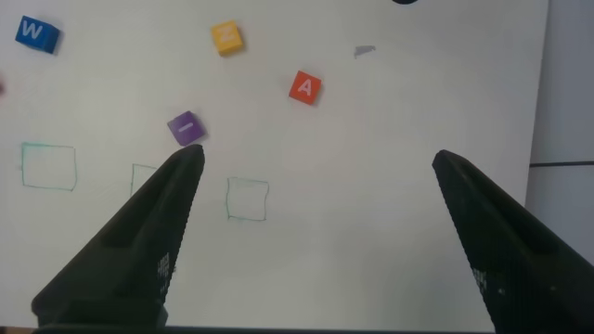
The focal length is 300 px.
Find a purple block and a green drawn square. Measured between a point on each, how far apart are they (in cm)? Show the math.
Purple block: at (187, 128), depth ≈ 34.1 cm
Green drawn square: at (38, 170), depth ≈ 34.1 cm
Offset across the image ≈ 17.8 cm
Depth offset = 34.1 − 34.1 = 0.0 cm
Total distance = √(offset across the image² + depth offset²) = √(17.8² + 0.0²) = 17.8 cm
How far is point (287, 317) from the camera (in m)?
0.369
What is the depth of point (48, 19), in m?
0.342
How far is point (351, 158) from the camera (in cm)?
37.5
